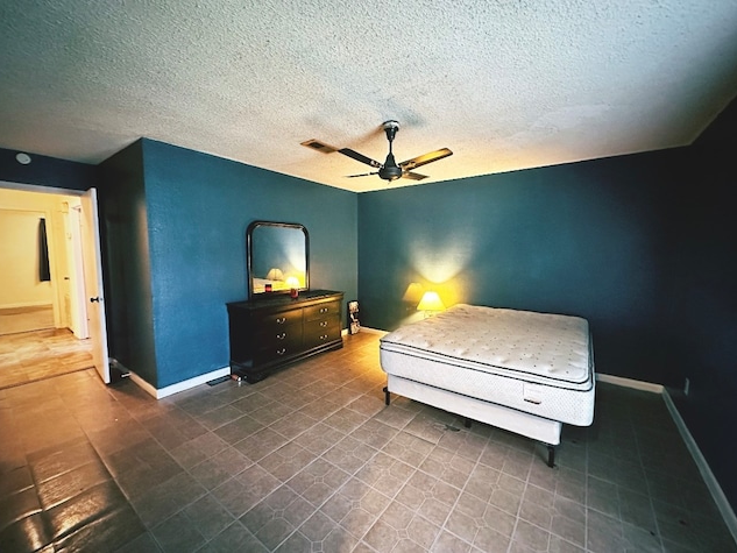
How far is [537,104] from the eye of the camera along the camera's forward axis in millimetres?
2108

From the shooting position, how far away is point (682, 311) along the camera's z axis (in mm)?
2832

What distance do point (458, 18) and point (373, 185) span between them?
11.6ft

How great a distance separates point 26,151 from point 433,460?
499 cm

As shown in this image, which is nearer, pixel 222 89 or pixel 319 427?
pixel 222 89

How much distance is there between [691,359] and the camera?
248cm

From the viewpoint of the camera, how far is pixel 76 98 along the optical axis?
2.06m

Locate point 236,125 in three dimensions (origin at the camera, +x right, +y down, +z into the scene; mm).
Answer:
(-1122, -1292, 2509)

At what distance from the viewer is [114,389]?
10.6 ft

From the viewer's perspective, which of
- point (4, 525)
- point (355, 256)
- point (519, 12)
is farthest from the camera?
point (355, 256)

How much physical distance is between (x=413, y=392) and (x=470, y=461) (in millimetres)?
706

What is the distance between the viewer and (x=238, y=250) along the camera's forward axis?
12.0 feet

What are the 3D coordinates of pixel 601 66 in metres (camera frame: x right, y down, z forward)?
(1.33, -1.19, 1.67)

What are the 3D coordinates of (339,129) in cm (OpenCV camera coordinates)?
(-25, -128, 257)

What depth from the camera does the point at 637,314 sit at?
3.24 metres

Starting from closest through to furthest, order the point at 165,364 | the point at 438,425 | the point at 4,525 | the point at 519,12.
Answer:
the point at 519,12, the point at 4,525, the point at 438,425, the point at 165,364

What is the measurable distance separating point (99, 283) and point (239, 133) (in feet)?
7.78

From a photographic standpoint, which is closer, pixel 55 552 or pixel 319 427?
pixel 55 552

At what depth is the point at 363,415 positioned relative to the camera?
2.73 m

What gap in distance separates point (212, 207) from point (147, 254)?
821mm

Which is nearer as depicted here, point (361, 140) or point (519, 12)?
point (519, 12)

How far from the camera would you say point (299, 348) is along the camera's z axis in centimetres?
389

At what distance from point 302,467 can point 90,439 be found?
1.80 m
